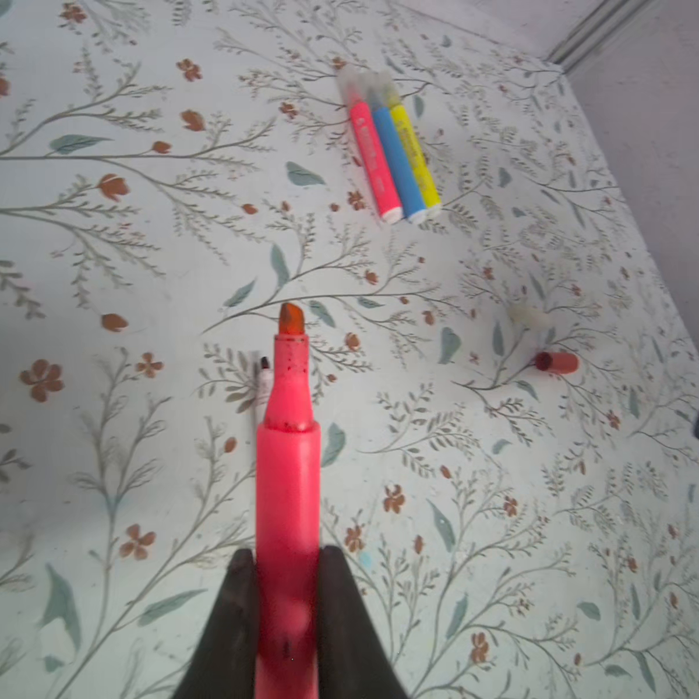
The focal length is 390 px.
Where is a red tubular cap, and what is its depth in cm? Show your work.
Location: (556, 362)
Opposite edges: (532, 362), (579, 364)
Apparent size = √((579 − 532)² + (364 − 362)²) = 47 px
True size ≈ 4.3 cm
Depth = focal length × true size ÷ apparent size = 390 × 4.3 ÷ 47 = 35.7 cm
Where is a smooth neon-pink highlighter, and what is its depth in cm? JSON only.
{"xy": [287, 472], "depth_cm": 8.5}
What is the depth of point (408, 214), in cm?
31.6
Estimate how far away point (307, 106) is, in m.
0.31
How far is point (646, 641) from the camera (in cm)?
30.1
